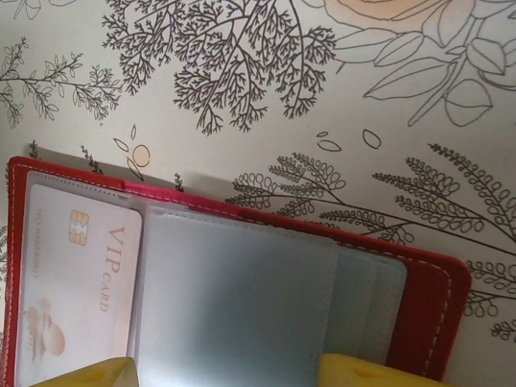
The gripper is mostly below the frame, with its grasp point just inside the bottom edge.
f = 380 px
> Left/right offset of the pale VIP credit card near (x=77, y=288) with respect to the end effector in cm? Tell me briefly.
Probably 5.3 cm left.
> Is the holder near (x=435, y=307) left or right of the robot hand? Tell me briefly.
From what I can see, right.
> Range to the pale VIP credit card near (x=77, y=288) in cm? Tell me briefly.
Roughly 13.4 cm.
